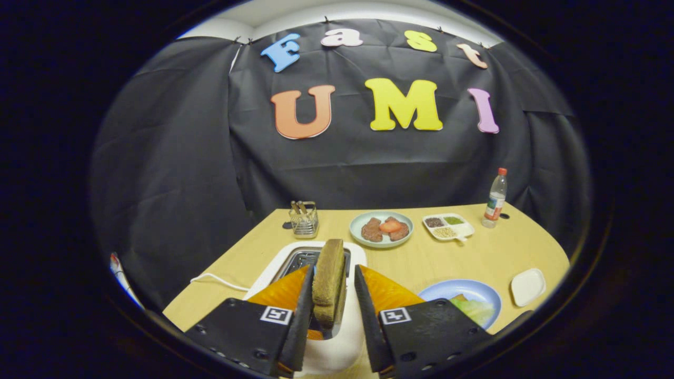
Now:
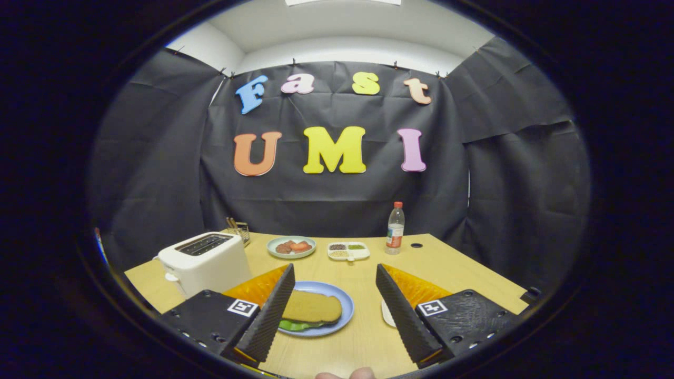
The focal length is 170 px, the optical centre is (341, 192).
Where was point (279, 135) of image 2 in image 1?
[332, 88]
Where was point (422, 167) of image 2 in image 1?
[496, 129]
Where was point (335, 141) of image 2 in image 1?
[405, 94]
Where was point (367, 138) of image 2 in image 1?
[439, 94]
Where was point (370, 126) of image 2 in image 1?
[440, 82]
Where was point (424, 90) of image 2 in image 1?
[478, 56]
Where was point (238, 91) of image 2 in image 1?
[264, 52]
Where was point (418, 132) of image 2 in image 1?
[486, 94]
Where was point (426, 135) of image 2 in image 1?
[493, 97]
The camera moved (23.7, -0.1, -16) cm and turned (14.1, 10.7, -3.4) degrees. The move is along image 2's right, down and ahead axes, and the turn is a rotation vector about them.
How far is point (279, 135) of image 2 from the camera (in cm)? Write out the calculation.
In image 1: (332, 88)
Lens distortion: too large to triangulate
Depth ≈ 94.5 cm
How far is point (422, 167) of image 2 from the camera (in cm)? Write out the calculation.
In image 1: (496, 129)
Lens distortion: too large to triangulate
Depth ≈ 93.4 cm
